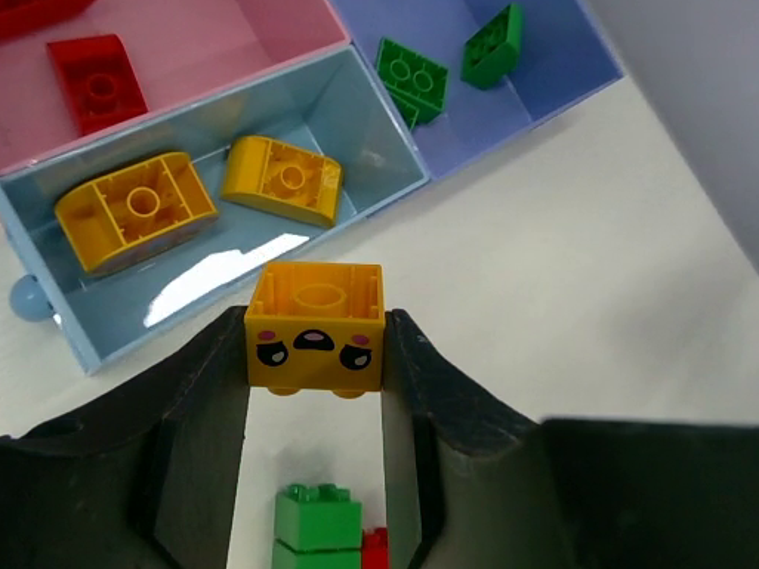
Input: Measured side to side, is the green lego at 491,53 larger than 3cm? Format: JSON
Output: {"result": true}
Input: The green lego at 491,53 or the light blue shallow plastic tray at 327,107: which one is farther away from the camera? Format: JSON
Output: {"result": "green lego"}
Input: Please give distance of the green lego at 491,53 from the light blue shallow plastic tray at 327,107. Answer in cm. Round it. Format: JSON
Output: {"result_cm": 12}
